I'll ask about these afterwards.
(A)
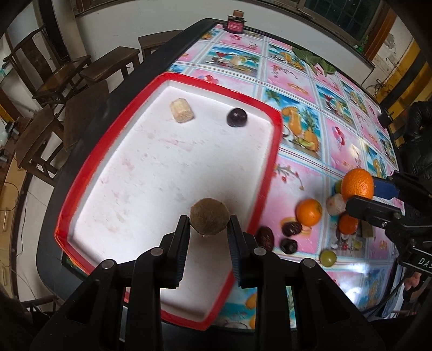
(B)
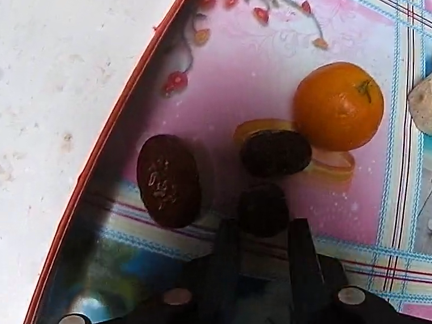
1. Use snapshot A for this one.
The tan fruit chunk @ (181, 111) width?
1.0 in
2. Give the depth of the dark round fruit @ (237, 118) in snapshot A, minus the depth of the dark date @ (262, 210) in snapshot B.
3.7 in
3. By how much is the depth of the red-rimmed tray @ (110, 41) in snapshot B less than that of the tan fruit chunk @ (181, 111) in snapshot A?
2.8 in
